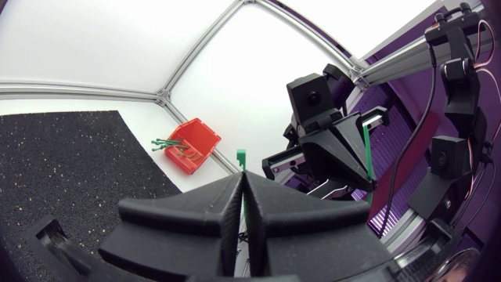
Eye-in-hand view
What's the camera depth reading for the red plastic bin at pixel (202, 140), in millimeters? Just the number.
758
